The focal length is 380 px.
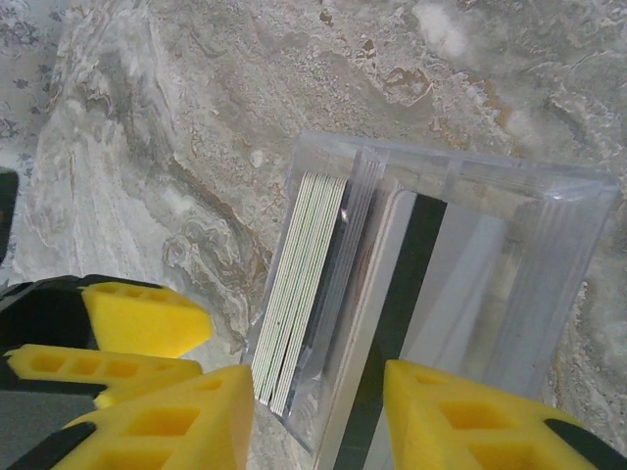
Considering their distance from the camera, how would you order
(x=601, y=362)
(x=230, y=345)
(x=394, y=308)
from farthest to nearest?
(x=230, y=345) → (x=601, y=362) → (x=394, y=308)

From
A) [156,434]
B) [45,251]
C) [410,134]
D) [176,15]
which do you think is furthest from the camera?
[45,251]

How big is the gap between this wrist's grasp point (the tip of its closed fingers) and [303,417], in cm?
4.0

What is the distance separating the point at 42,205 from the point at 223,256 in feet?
1.057

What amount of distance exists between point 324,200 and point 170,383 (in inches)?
3.27

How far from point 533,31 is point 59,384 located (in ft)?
0.660

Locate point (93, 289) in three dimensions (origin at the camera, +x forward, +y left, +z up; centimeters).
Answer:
(18.6, 10.8, -2.6)

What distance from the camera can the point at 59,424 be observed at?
116 millimetres

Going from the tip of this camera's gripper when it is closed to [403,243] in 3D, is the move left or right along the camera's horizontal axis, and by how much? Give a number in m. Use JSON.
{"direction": "right", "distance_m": 0.020}

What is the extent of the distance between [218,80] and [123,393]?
0.196 metres

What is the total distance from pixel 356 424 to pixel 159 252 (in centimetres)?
22.4

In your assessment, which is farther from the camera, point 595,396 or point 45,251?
point 45,251

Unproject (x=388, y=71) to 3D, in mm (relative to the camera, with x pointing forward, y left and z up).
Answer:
(173, -33, 74)

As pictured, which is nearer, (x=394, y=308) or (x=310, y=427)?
(x=394, y=308)

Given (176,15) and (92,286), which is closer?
(92,286)

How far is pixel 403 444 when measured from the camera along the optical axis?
0.077 m

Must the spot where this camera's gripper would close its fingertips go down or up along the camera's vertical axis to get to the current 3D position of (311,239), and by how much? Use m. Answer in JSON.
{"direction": "up", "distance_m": 0.034}

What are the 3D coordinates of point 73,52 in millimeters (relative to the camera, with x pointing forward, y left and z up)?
(392, 250, 190)

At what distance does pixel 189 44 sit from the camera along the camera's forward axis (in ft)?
0.881

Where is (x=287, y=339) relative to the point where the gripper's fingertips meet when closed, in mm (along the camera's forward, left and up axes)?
(33, 10, 1)

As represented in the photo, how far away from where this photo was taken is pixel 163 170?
282mm

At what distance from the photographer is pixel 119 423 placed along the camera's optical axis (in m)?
0.065

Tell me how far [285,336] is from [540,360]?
0.088 meters

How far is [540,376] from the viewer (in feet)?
0.428

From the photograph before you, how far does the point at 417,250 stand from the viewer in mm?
96

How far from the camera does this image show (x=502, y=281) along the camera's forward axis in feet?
0.453

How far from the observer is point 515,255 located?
0.446 feet
